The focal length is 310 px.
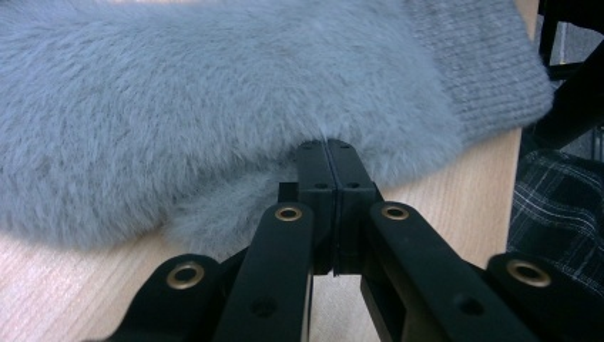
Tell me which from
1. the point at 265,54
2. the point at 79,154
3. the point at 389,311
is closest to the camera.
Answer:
the point at 389,311

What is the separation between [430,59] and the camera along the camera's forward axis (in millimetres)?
144

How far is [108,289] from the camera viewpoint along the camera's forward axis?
101mm

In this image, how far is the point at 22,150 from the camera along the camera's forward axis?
91mm

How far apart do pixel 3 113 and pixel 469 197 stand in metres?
0.174

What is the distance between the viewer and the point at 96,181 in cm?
9.4

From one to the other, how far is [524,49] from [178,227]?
171mm

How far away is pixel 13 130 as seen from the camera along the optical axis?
3.61 inches

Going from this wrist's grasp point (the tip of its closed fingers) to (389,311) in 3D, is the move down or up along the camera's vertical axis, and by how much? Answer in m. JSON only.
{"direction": "down", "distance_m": 0.029}

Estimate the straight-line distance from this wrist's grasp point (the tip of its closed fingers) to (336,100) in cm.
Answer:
2.8

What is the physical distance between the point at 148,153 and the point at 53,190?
29 millimetres

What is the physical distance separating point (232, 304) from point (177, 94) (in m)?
0.077

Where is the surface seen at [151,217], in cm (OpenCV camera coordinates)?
(-4.8, 1.5, 9.8)

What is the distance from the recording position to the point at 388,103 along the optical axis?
0.123 m

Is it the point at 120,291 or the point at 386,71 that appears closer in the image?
the point at 120,291

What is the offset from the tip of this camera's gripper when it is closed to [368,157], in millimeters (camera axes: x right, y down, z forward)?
(15, -7, 4)

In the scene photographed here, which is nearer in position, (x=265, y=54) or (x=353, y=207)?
(x=353, y=207)

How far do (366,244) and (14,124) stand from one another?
0.108 metres

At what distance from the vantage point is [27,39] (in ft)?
0.324

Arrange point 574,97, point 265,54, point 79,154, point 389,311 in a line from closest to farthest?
1. point 389,311
2. point 79,154
3. point 265,54
4. point 574,97

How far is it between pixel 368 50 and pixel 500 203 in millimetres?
92

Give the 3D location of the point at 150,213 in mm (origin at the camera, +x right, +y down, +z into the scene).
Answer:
(-48, 13, 98)

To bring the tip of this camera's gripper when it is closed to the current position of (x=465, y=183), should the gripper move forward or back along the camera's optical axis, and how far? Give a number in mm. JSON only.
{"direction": "forward", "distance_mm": 30}

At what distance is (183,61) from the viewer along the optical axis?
106 mm

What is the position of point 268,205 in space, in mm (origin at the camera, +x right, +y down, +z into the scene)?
(-11, 12, 104)

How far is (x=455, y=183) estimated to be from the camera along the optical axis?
14.1 cm

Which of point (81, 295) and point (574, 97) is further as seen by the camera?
point (574, 97)
